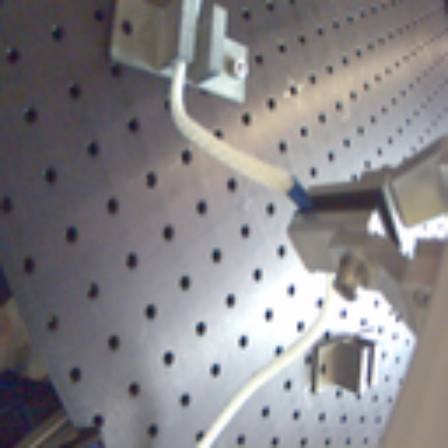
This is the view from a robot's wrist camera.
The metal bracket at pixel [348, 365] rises 3 cm from the table.
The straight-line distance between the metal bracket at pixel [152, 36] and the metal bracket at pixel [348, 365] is 24 cm.
